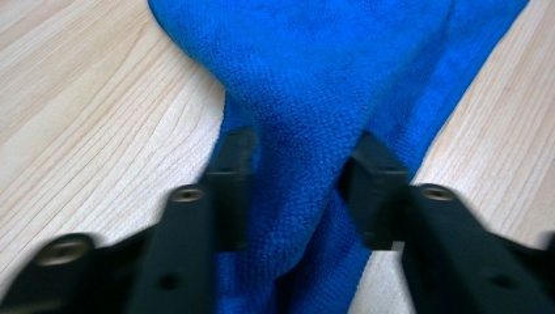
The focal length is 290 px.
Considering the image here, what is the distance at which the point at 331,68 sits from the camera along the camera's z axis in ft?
0.349

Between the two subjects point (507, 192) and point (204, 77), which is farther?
point (204, 77)

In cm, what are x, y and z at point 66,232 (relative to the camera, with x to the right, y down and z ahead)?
(-9.3, 3.3, 12.3)

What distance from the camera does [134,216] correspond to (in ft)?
0.414

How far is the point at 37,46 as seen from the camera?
0.167 m

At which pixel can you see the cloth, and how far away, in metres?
[313,66], 0.108 metres

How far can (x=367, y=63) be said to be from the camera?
0.110 meters

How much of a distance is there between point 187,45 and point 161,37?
42 mm

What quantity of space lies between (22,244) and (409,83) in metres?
0.194

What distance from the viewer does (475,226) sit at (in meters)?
0.060

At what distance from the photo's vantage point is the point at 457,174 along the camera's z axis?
13.2 centimetres

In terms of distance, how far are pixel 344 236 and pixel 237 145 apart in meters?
0.052

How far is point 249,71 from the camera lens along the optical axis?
4.20 inches

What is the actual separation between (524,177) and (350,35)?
10.9 cm

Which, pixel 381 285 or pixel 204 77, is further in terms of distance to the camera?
pixel 204 77

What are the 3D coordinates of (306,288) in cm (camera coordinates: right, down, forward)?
(1.0, 4.6, 9.9)

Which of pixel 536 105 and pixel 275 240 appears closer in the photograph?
pixel 275 240

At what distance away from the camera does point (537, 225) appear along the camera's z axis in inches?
4.83
